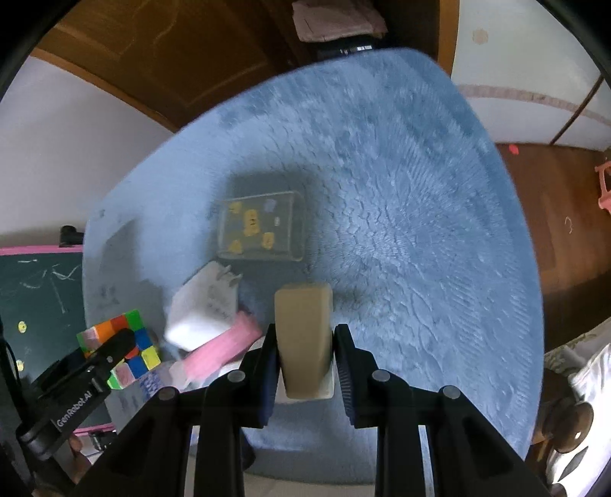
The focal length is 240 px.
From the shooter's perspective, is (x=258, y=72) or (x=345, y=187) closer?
(x=345, y=187)

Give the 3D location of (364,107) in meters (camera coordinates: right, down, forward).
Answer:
(0.046, -0.134, 0.158)

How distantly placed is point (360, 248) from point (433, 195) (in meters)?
0.064

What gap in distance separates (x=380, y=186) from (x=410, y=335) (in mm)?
103

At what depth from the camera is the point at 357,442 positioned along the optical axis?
5.66 inches

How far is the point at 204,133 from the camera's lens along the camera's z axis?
8.33 inches

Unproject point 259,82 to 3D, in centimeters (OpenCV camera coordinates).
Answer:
(-24.7, -93.1, 87.6)

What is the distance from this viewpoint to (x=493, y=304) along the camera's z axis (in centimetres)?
12.2

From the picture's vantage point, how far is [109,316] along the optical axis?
0.256m

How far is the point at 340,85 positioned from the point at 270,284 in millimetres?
188

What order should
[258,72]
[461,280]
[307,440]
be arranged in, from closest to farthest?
[461,280], [307,440], [258,72]

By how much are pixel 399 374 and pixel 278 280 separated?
10.9 centimetres

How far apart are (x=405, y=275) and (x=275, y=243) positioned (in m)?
0.085

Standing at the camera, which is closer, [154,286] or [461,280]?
[461,280]

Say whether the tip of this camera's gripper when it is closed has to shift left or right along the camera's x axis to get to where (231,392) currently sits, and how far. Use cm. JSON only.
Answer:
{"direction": "left", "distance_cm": 2.7}

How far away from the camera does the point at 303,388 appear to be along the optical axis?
0.344ft

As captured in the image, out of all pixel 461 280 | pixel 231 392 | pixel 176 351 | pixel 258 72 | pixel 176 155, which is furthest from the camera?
pixel 258 72

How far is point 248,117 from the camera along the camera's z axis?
19.3cm

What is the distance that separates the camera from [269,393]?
76mm

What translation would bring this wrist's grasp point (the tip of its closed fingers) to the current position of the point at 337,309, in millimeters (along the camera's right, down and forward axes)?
(18, -10, 27)

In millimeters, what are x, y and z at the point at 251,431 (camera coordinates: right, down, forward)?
(-52, 145, 171)

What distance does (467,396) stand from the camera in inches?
4.79

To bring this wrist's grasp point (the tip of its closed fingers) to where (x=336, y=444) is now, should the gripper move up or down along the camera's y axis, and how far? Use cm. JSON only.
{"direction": "down", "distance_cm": 10.1}

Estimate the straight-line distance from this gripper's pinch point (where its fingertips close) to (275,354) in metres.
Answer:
0.032

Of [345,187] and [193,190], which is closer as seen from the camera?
[345,187]

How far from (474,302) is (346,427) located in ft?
0.419

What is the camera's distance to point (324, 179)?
0.165 m
